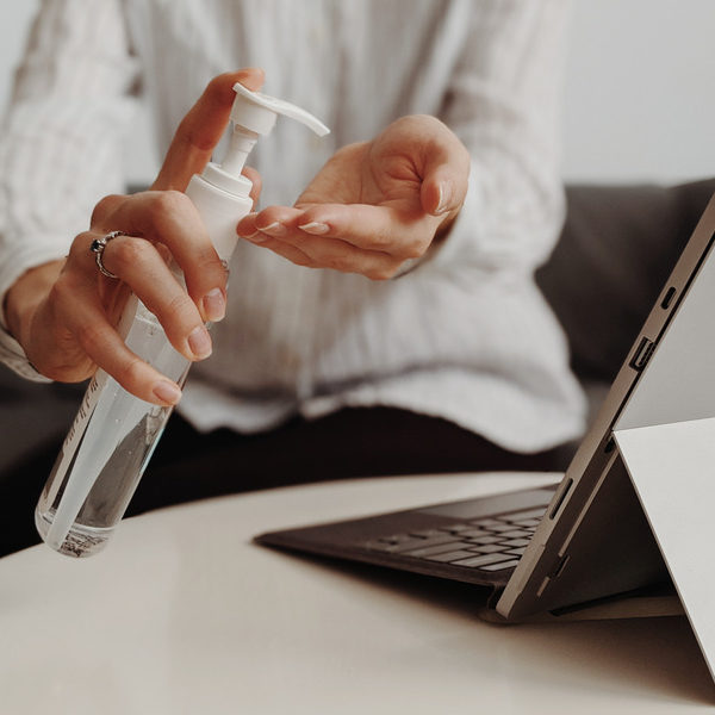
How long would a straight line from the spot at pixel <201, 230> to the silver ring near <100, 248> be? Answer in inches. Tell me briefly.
2.3in
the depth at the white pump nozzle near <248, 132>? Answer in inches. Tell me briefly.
Its depth is about 21.7in.
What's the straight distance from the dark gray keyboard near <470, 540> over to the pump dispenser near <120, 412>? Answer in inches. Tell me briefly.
approx 7.0in
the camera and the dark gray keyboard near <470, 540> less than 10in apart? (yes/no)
no
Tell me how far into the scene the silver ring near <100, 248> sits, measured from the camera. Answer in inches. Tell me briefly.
Approximately 23.1in.
